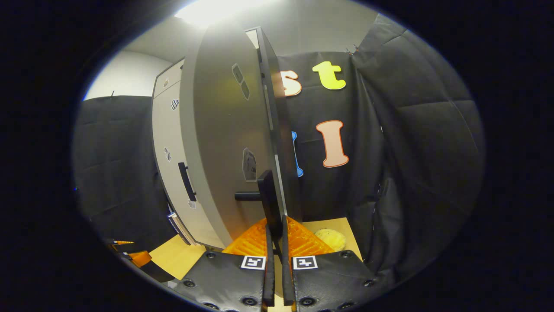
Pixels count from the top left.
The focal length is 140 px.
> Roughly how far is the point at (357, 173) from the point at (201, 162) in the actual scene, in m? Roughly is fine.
Approximately 0.85m
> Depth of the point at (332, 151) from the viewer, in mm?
Approximately 743mm
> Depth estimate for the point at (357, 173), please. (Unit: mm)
Approximately 739mm
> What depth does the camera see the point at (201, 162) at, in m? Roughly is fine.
Approximately 0.08m
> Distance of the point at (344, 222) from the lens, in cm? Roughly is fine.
Approximately 71cm
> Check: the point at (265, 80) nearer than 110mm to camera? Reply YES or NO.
NO
